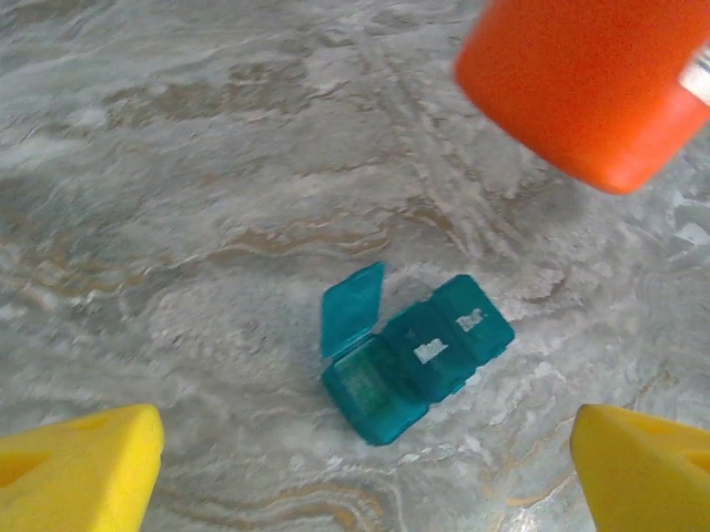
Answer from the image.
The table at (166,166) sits 214 millimetres from the camera.
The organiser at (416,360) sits 182 millimetres from the camera.
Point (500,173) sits 288 millimetres from the camera.
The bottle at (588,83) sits 77 millimetres from the camera.
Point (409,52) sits 318 millimetres from the camera.
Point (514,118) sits 87 millimetres from the camera.
